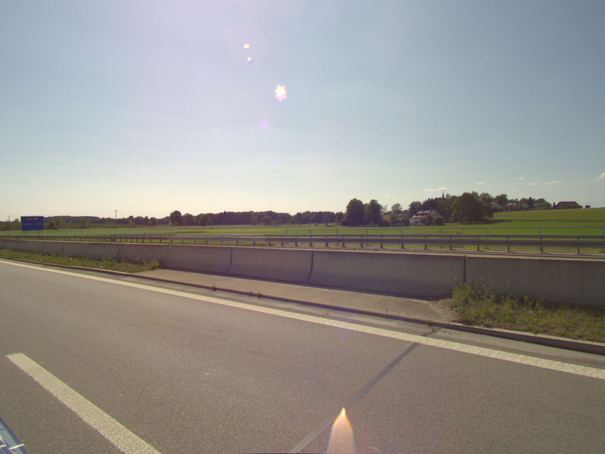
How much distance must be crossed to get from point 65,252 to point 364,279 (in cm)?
1804

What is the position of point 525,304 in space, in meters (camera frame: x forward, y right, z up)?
(5.95, 3.40, -1.15)

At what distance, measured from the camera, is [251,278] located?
10.3 metres

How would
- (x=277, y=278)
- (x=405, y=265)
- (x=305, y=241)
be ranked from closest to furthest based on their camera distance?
(x=405, y=265) → (x=277, y=278) → (x=305, y=241)

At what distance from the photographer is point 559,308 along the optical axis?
5822mm

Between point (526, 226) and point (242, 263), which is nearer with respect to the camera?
point (242, 263)

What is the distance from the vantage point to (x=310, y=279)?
898cm

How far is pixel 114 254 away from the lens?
52.0ft

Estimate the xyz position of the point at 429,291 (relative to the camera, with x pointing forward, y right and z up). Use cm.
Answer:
(724, 239, -118)

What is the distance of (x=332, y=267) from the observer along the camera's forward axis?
350 inches

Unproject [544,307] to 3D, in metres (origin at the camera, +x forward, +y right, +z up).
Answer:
(5.98, 3.72, -1.21)

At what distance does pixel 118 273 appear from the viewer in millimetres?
12558

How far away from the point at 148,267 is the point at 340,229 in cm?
1480

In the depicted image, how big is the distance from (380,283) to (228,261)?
501 centimetres

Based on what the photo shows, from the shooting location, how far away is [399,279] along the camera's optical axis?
7740 millimetres

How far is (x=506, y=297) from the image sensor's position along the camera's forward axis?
248 inches

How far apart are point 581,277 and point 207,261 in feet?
30.6

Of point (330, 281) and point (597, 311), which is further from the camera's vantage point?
point (330, 281)

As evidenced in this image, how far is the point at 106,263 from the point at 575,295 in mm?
14891

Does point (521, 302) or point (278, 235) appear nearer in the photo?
point (521, 302)

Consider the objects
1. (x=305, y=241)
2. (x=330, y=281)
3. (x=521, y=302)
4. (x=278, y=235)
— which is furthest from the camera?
(x=278, y=235)

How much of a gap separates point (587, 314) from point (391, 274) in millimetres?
3257

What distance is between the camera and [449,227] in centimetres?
2110
